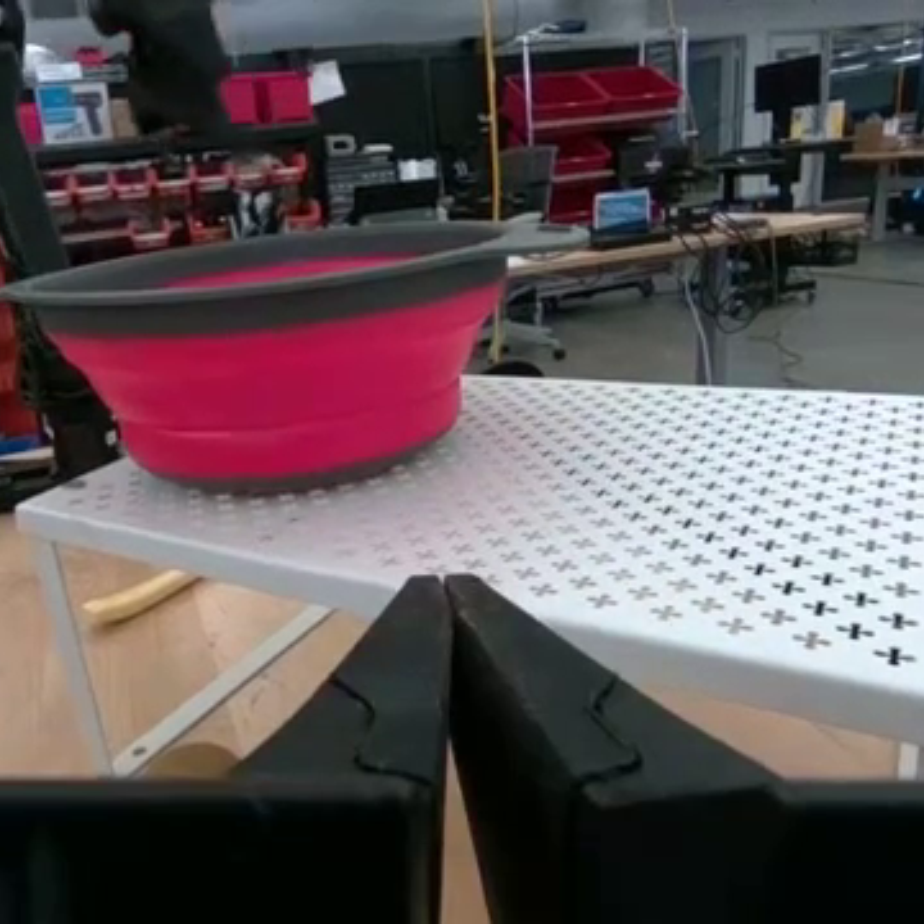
Would you be wrong to say the white perforated metal stand @ <750, 537> is in neither the centre nor the left of the picture?
A: no B: yes
Answer:
A
Splitting the image down the middle, would the right piece hold more or less of the white perforated metal stand @ <750, 537> than the left piece?
A: less B: more
Answer:
B
